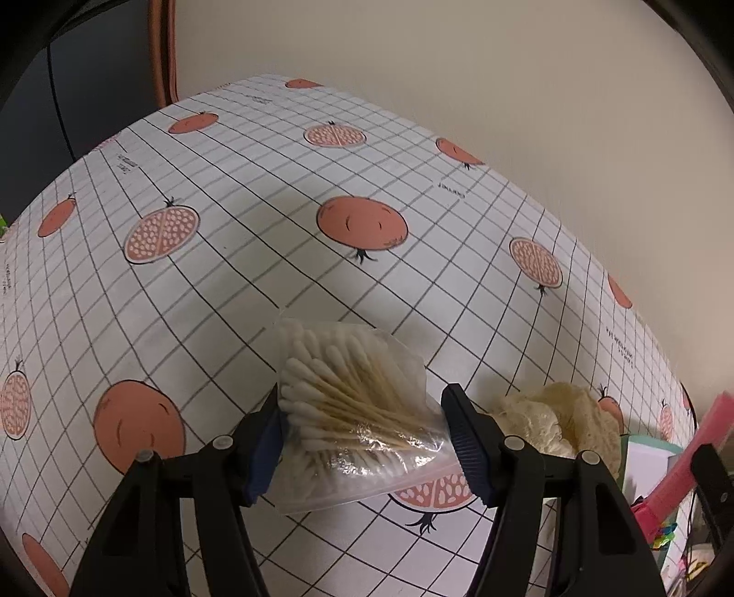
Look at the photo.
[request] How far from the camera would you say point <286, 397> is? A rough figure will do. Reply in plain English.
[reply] The range from the camera to point <286, 397> is 10 centimeters.
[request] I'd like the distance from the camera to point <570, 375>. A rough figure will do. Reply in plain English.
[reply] Point <570, 375> sits 19 centimeters from the camera.
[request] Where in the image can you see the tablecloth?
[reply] <257, 193>
